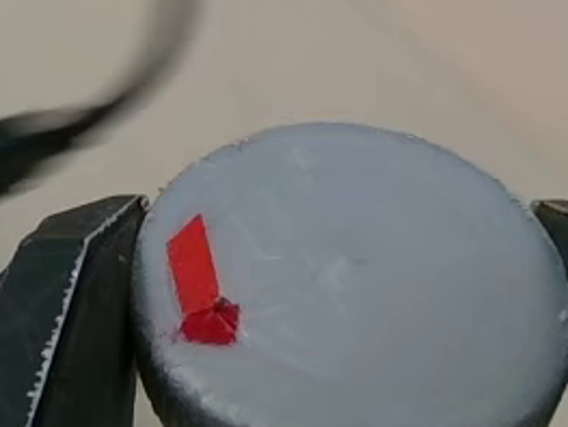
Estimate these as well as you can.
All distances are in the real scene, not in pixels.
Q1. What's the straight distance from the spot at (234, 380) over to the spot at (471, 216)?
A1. 33 millimetres

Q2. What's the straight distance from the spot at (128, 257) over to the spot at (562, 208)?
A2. 48 millimetres

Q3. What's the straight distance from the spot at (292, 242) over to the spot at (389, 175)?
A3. 16 millimetres

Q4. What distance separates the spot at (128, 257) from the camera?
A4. 90 millimetres

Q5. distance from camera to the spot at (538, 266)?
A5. 90 millimetres

